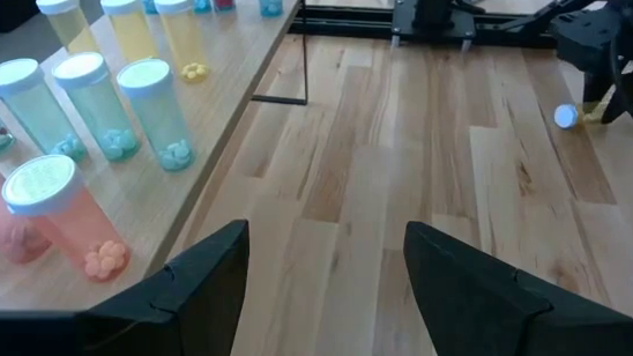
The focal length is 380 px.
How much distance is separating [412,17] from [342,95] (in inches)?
8.16

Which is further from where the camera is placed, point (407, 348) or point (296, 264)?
point (296, 264)

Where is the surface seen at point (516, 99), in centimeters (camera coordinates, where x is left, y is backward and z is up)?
(-25.7, -48.8, 10.0)

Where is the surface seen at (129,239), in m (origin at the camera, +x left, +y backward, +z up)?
(0.095, -0.187, -0.032)

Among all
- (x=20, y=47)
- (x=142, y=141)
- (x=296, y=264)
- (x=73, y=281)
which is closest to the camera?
(x=73, y=281)

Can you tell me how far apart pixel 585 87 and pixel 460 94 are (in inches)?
5.25

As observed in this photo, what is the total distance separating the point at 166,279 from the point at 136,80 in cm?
14.4

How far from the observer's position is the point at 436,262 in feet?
0.291

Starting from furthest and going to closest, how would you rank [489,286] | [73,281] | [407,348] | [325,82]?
1. [325,82]
2. [407,348]
3. [73,281]
4. [489,286]

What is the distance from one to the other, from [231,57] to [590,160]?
390mm

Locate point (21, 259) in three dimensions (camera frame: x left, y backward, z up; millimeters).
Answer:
(146, -177, -40)

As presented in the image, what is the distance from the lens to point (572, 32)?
37.2 cm

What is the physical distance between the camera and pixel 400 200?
38.3 centimetres

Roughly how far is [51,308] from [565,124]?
515 mm

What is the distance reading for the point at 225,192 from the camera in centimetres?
39.6

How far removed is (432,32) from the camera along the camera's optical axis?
57.2 centimetres

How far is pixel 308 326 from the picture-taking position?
0.980 feet

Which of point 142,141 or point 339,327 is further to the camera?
point 339,327

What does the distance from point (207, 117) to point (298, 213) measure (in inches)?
6.13

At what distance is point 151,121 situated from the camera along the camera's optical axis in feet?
0.634

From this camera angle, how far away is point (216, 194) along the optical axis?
0.394m

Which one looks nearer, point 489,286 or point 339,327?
point 489,286

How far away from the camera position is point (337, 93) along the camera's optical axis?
51.1 cm
